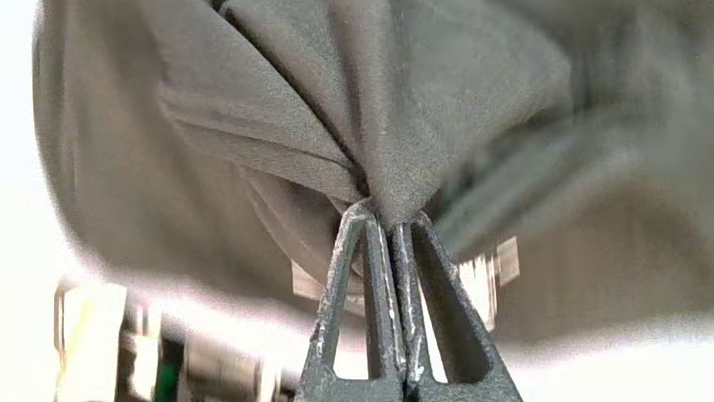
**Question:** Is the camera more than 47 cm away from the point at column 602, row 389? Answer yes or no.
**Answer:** No

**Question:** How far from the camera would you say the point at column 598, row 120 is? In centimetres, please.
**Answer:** 23.5

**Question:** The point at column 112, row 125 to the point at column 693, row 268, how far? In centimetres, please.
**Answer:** 29.0

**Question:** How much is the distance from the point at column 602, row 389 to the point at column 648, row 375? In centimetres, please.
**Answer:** 2.3

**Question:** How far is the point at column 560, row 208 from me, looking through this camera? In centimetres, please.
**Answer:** 23.8

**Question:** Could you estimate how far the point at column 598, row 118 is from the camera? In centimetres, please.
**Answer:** 23.5

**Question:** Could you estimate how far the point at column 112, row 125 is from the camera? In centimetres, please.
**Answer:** 26.1

